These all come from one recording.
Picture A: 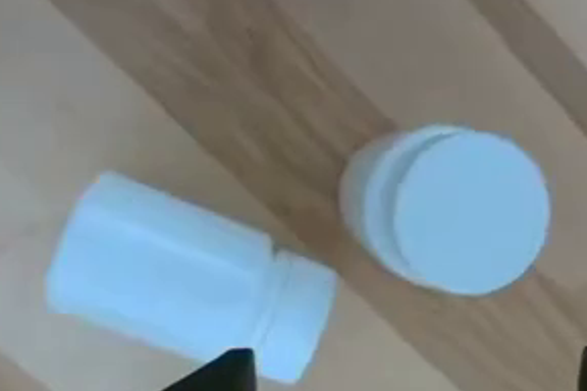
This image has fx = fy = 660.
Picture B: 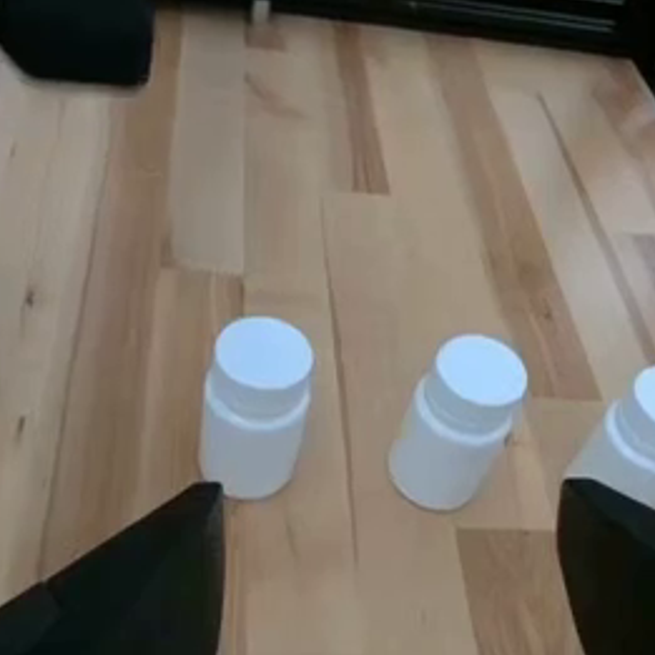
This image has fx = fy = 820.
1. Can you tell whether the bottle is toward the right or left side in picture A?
Left.
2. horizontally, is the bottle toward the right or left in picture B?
Right.
